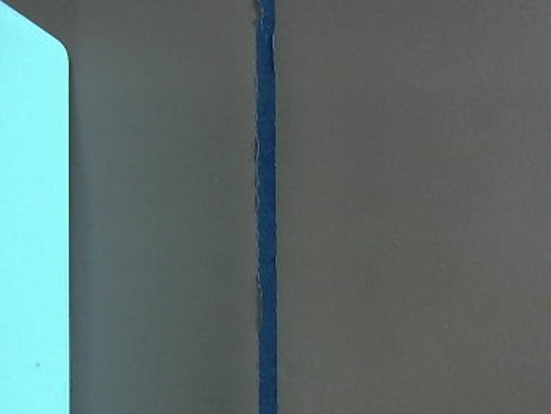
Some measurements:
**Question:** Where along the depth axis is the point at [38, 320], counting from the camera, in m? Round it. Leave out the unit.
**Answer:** 0.33

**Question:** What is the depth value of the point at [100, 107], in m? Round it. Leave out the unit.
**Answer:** 0.37

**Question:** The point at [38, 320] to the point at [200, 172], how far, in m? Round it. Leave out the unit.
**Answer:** 0.11

